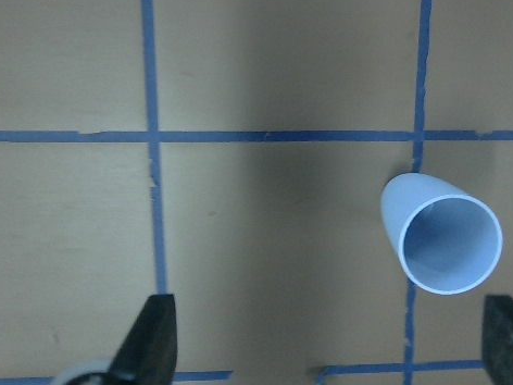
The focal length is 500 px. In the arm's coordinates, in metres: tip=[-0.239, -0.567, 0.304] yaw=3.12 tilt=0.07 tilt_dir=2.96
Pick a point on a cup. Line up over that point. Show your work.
Cup: pixel (443, 233)
Going straight down, the gripper lands at: (279, 148)
Offset right in the picture ≈ 0.145 m
Offset up in the picture ≈ -0.077 m
Picture right, in the arm's axes = (cos(yaw), sin(yaw)) = (cos(3.12), sin(3.12)) = (-1.000, 0.022)
Picture up, in the arm's axes = (-sin(yaw), cos(yaw)) = (-0.022, -1.000)
Move = offset right × picture right + offset up × picture up = 0.145 × (-1.000, 0.022) + (-0.077) × (-0.022, -1.000) = (-0.143, 0.080) m
New position = tip + move = (-0.239, -0.567) + (-0.143, 0.080) = (-0.382, -0.487) m
Length of the move = √((-0.143)² + 0.080²) = 0.164 m
Lined up before the move (within 0.02 m)? 0.164 ≥ 0.02, so no
